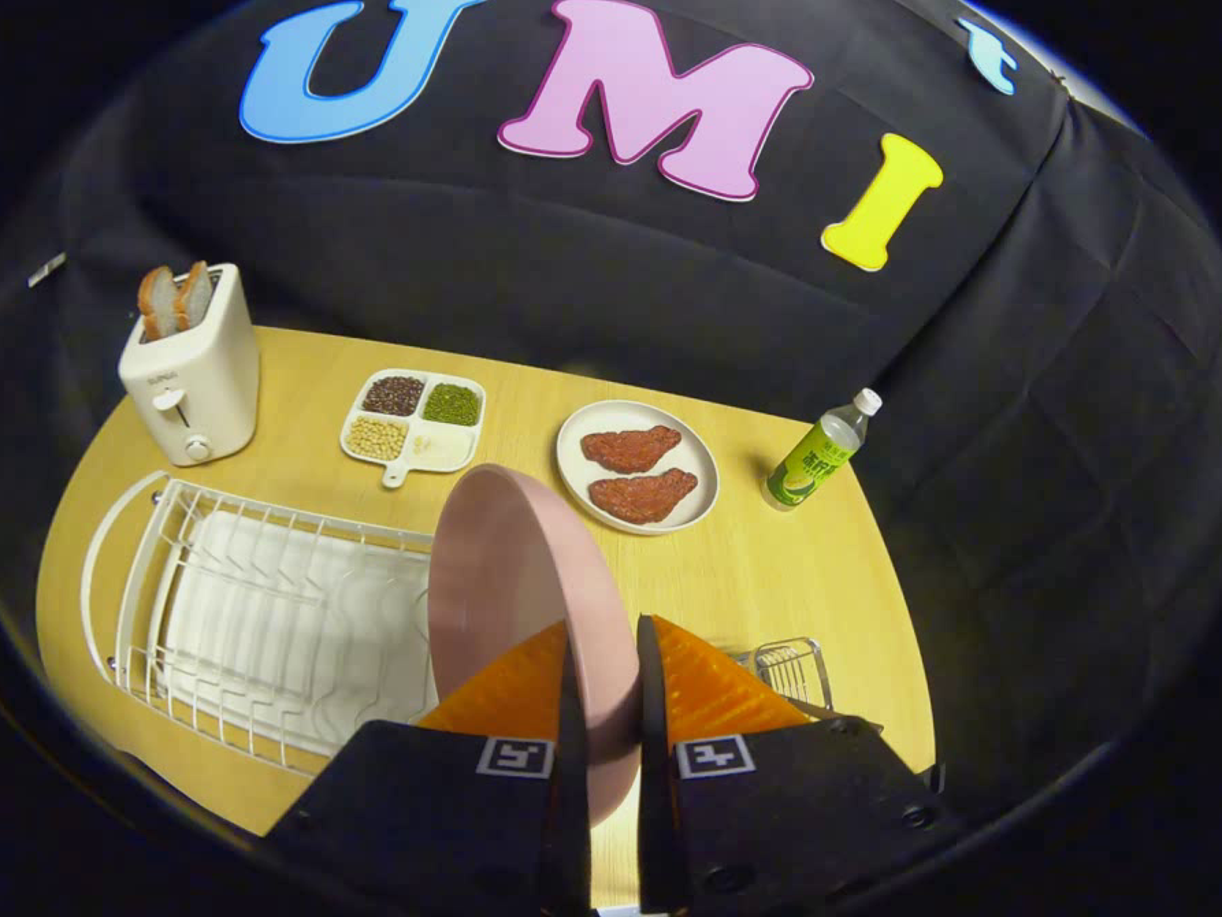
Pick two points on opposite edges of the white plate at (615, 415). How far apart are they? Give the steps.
Physical size ~ 20.4 cm
Edges: (557, 442), (715, 494)
Apparent size = sqrt((715 - 557)**2 + (494 - 442)**2) = 166 px
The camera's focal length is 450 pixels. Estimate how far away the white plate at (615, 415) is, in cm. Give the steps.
Distance = focal length * physical size / apparent size = 450 * 20.4 / 166 = 55.3 cm
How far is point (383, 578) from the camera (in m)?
0.333
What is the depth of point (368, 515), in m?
0.383
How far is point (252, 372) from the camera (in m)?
0.401
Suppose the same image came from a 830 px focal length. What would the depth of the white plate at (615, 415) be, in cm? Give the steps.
Distance = focal length * physical size / apparent size = 830 * 20.4 / 166 = 102.0 cm
